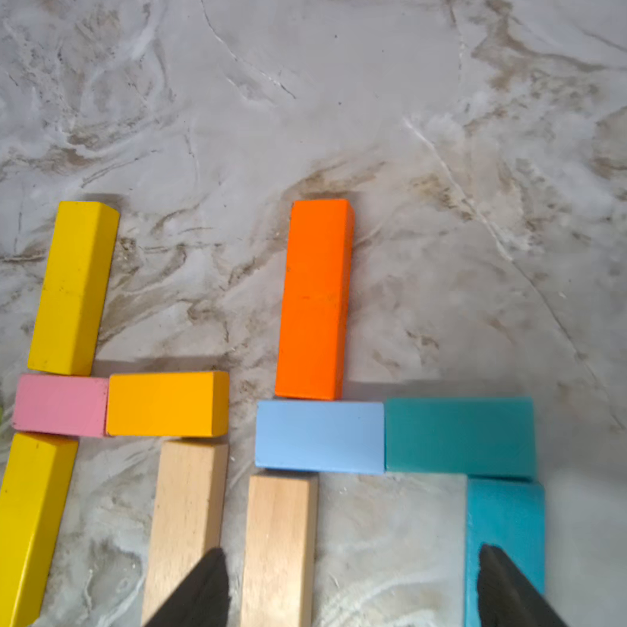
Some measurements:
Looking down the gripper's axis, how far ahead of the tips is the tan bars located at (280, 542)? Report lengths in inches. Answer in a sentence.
Moving straight along its axis, the tool tip reaches the level of the tan bars located at (280, 542) after 2.3 in.

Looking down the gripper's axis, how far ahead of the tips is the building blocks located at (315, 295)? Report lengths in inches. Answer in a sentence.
Moving straight along its axis, the tool tip reaches the level of the building blocks located at (315, 295) after 4.4 in.

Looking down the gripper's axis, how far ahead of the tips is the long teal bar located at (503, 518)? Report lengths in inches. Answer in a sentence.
Moving straight along its axis, the tool tip reaches the level of the long teal bar located at (503, 518) after 1.9 in.

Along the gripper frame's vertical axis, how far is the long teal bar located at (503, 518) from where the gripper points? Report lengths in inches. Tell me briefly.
Go 1.6 in down.

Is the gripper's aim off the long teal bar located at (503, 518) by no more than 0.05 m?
no

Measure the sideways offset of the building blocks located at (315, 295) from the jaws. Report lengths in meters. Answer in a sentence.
I need to move sideways to line up with the building blocks located at (315, 295), and the move is 0.020 m left.

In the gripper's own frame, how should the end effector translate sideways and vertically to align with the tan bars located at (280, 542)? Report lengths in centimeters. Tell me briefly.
Move the gripper 3.4 cm left and 6.4 cm down.

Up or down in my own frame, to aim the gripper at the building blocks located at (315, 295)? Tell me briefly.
It's up.

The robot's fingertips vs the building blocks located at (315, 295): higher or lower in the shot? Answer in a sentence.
In the shot, the robot's fingertips appear lower than the building blocks located at (315, 295).

